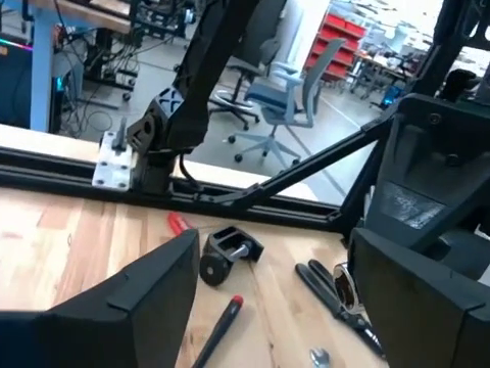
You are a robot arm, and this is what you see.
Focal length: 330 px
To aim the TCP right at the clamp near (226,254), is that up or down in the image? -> down
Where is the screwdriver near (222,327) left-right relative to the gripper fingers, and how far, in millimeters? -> 39 to the left
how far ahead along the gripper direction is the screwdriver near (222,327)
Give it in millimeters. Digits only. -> 180
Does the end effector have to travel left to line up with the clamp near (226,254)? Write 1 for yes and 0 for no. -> 1
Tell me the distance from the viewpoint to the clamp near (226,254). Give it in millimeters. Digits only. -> 416
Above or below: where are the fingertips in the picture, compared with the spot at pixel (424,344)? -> above
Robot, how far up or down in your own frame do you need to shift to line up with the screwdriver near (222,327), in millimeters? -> 203 down
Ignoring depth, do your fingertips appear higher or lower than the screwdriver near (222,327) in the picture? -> higher
